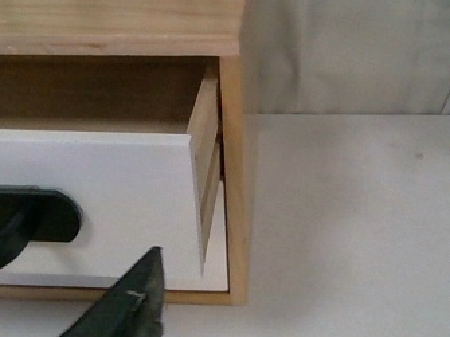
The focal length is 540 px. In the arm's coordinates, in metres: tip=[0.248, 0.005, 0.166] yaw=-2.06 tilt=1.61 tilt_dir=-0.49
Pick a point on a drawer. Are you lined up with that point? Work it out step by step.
Drawer: pixel (149, 195)
Going straight down, the gripper lands: below the image
Offset right in the image ≈ -0.056 m
Offset up in the image ≈ 0.115 m
Image right, in the arm's axes = (cos(yaw), sin(yaw)) = (cos(-2.06), sin(-2.06)) = (-0.470, -0.883)
Image up, in the arm's axes = (-sin(yaw), cos(yaw)) = (0.883, -0.470)
Move = offset right × image right + offset up × image up = -0.056 × (-0.470, -0.883) + 0.115 × (0.883, -0.470) = (0.128, -0.005) m
Target = tip + move = (0.248, 0.005) + (0.128, -0.005) = (0.376, 0.000) m
Length of the move = √(0.128² + (-0.005)²) = 0.128 m
Lined up (within 0.02 m)? 0.128 ≥ 0.02, so no
